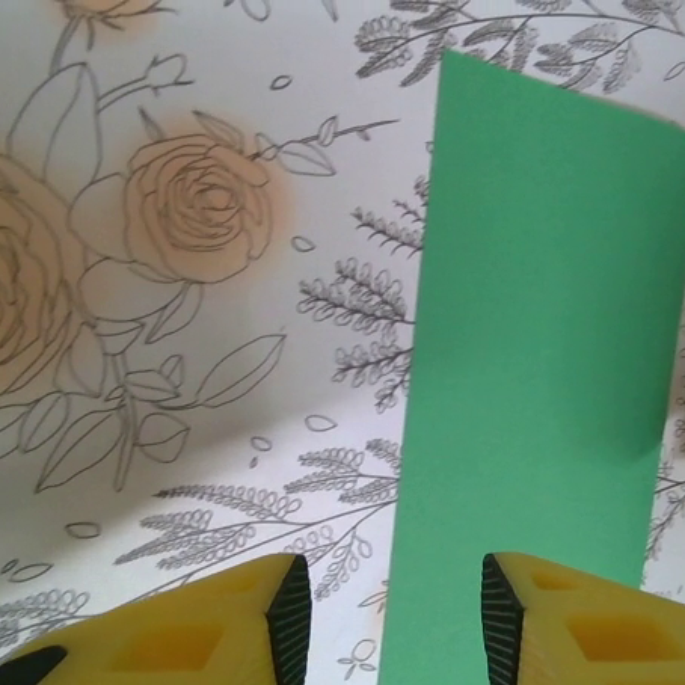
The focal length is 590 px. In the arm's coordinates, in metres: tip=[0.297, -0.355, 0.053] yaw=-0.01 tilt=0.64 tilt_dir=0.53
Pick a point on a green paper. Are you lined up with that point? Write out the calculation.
Green paper: pixel (566, 192)
Spot straight below the gripper: (302, 506)
Offset right in the image ≈ 0.075 m
Offset up in the image ≈ 0.069 m
Image right, in the arm's axes = (cos(yaw), sin(yaw)) = (cos(-0.01), sin(-0.01)) = (1.000, -0.010)
Image up, in the arm's axes = (-sin(yaw), cos(yaw)) = (0.010, 1.000)
Move = offset right * image right + offset up * image up = 0.075 * (1.000, -0.010) + 0.069 * (0.010, 1.000) = (0.076, 0.068) m
Goal = tip + move = (0.297, -0.355) + (0.076, 0.068) = (0.373, -0.287) m
Length of the move = sqrt(0.076^2 + 0.068^2) = 0.102 m
Lined up (within 0.02 m)? 0.102 >= 0.02, so no
